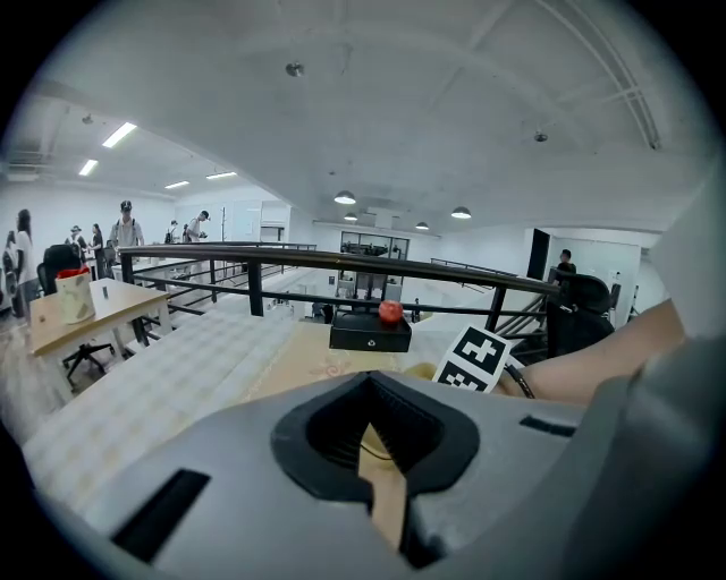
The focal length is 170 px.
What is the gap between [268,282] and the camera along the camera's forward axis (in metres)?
3.69

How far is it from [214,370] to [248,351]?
0.338 feet

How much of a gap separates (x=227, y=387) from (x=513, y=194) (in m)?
6.23

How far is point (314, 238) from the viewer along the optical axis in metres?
7.12

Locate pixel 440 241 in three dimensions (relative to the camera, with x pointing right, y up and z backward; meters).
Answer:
(3.448, 2.183, -7.468)

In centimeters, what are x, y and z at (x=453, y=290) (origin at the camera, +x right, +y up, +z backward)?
(328.1, -6.6, -609.8)

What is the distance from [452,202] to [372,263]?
21.038 feet

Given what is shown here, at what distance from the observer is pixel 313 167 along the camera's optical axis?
432.0cm

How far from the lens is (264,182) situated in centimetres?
291.9

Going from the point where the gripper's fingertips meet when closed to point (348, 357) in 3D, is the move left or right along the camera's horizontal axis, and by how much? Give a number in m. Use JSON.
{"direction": "left", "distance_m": 0.054}

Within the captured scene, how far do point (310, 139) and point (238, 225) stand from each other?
11.474 ft

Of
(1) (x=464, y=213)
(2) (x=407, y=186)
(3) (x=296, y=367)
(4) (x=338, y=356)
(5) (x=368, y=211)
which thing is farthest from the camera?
(5) (x=368, y=211)

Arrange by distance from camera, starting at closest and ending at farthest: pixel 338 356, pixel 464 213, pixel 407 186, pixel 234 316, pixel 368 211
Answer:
pixel 338 356 < pixel 234 316 < pixel 464 213 < pixel 407 186 < pixel 368 211

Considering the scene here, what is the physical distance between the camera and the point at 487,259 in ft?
16.77

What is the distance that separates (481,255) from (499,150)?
3.54 m

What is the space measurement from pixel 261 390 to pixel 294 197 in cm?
542.3

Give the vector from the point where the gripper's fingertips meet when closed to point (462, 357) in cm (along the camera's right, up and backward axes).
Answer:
(10.9, -3.0, -7.6)

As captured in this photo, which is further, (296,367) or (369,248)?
(369,248)

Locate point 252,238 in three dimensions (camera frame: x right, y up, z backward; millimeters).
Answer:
(-3712, 1651, -4916)

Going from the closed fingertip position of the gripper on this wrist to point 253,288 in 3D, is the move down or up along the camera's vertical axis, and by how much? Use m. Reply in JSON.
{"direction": "up", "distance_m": 0.056}

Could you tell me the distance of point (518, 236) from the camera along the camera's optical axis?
405.0cm

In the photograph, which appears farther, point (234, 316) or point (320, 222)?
point (320, 222)

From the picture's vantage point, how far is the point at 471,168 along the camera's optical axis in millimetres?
3504

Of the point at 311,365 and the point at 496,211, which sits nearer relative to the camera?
the point at 311,365

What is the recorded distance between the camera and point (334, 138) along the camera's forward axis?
3208 millimetres

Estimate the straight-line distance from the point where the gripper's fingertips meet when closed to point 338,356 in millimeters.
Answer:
357

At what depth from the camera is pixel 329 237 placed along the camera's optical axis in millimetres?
7275
